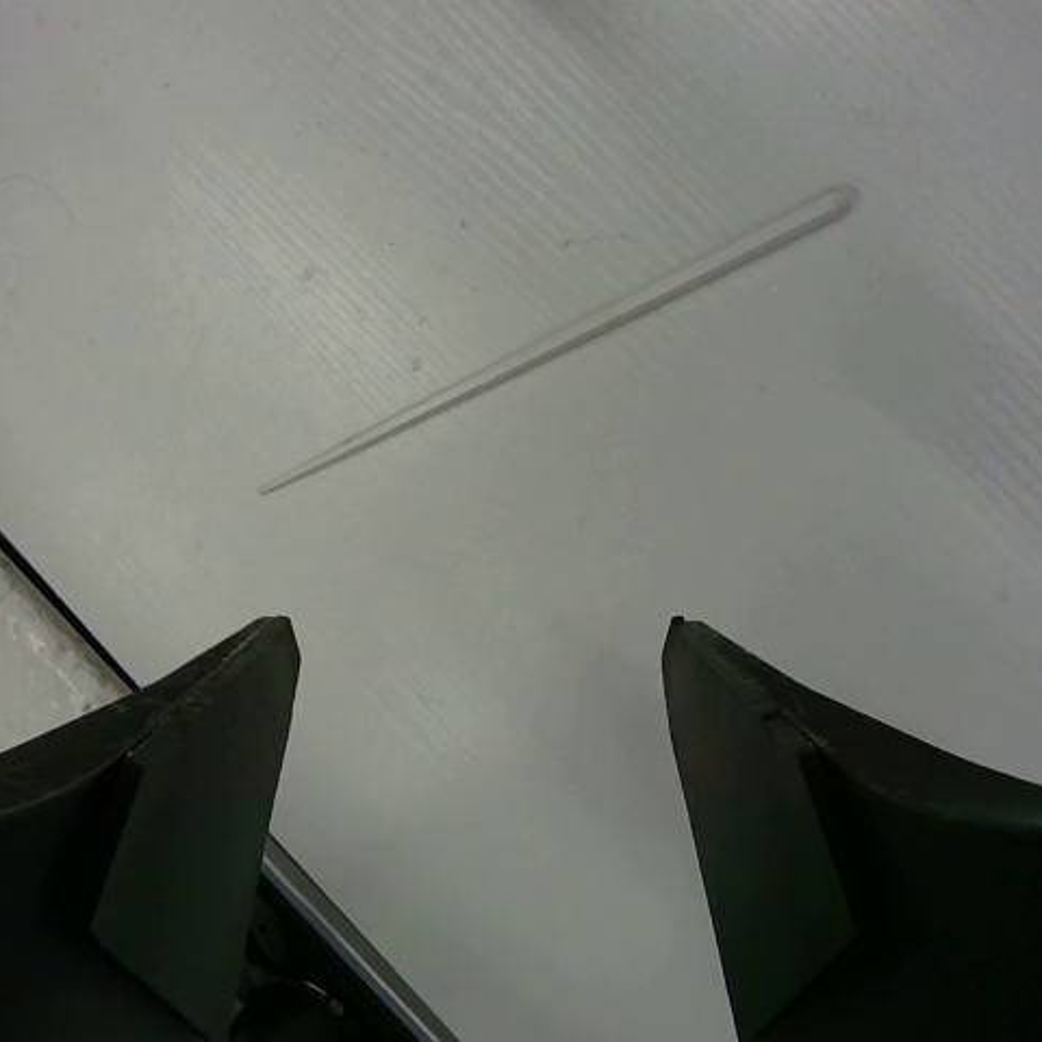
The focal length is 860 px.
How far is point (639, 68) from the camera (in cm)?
24.8
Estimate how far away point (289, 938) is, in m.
0.403
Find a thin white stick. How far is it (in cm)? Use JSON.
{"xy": [832, 205], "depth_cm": 23.9}
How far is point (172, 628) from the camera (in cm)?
38.8
